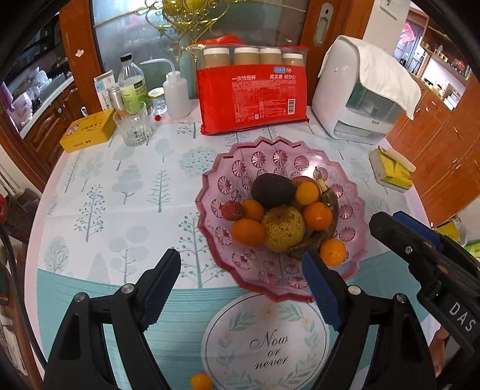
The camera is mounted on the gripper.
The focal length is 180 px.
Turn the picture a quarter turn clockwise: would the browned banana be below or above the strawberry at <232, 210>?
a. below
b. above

a

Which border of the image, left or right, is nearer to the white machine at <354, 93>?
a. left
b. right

b

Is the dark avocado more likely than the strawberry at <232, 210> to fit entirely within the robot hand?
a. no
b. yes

a

